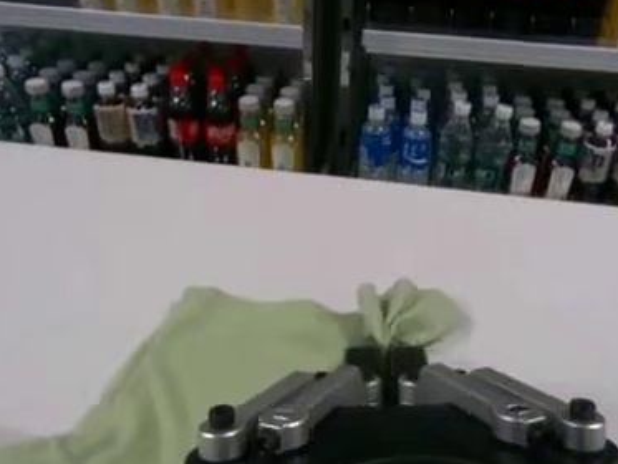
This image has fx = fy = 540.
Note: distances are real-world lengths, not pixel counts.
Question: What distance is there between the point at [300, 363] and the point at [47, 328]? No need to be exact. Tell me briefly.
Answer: Roughly 11 centimetres.

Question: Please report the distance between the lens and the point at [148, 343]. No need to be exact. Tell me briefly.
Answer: It's about 23 centimetres away.

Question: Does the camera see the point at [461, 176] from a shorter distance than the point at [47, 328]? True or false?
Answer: false

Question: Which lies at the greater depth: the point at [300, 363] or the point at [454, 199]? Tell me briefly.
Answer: The farther one is the point at [454, 199].

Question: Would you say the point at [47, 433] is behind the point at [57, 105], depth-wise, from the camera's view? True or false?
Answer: false

